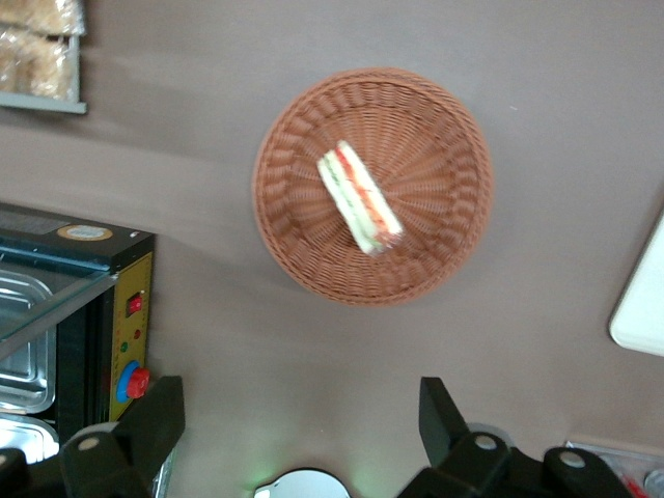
Measured at the fingertips, my distance to the basket located at (291,218) is forty centimetres.
